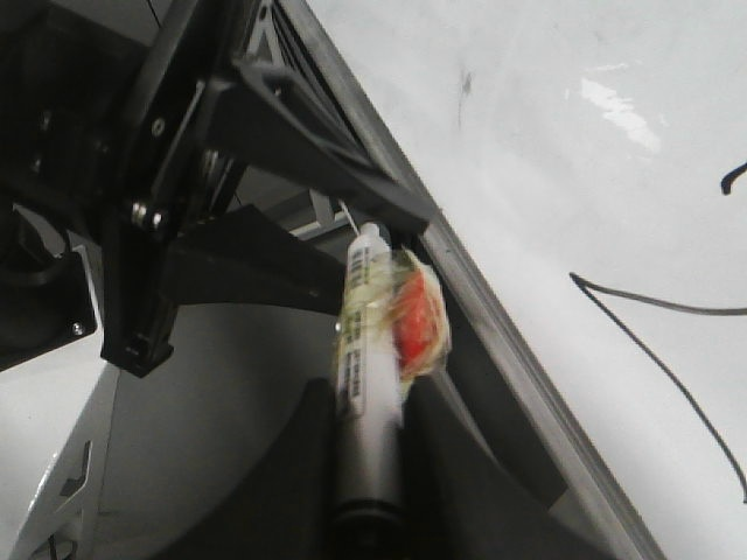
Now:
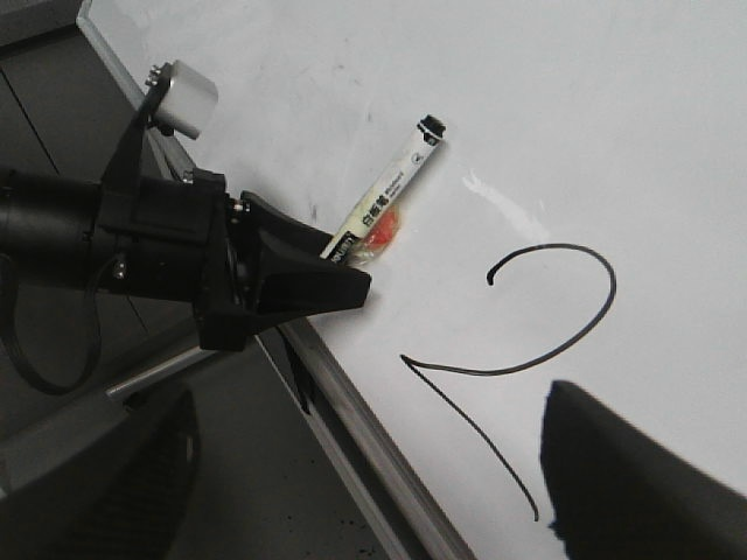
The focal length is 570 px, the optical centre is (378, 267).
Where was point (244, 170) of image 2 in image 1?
[379, 28]
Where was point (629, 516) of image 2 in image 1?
on the gripper
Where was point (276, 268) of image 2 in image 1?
moved
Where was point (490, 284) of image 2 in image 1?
[726, 192]
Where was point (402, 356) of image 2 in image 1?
[571, 274]
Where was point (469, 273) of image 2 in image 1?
[694, 175]
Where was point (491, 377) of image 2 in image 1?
[705, 316]
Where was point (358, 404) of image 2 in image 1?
[504, 324]
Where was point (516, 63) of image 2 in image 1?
out of view
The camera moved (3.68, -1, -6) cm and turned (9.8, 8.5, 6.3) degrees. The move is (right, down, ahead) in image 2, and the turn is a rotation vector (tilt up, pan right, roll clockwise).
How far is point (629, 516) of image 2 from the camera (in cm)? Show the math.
Match in image 1: it moves with the camera, so can't triangulate
Estimated depth ≈ 8.1 cm
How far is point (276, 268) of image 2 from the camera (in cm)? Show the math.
Match in image 1: it moved, so can't triangulate
Estimated depth ≈ 27.8 cm
